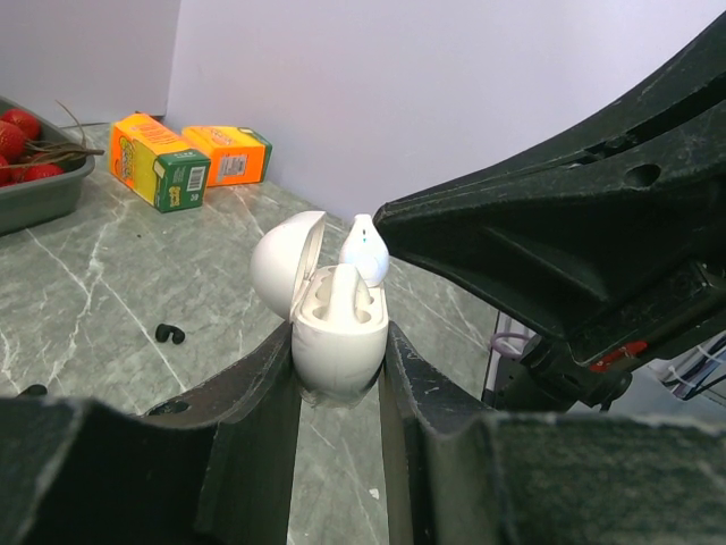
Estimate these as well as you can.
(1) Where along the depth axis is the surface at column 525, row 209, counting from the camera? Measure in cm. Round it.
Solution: 13 centimeters.
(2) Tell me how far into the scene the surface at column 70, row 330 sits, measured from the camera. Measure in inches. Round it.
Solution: 15 inches.
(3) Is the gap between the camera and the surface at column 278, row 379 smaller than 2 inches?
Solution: No.
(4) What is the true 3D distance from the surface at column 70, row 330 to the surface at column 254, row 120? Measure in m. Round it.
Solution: 0.52 meters.
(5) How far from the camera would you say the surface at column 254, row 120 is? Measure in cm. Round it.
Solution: 79 centimeters.
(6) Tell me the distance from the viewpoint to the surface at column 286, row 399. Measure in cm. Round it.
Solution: 8 centimeters.
